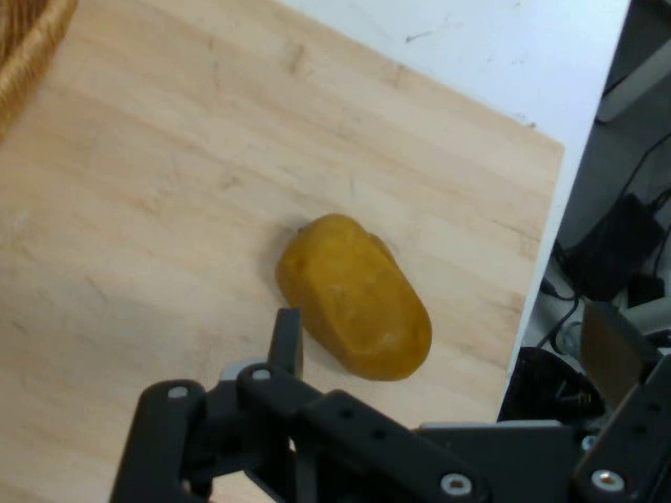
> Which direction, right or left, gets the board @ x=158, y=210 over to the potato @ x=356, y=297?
Right.
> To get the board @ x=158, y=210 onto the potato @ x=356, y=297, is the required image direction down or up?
Down.
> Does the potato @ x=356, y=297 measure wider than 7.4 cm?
No.
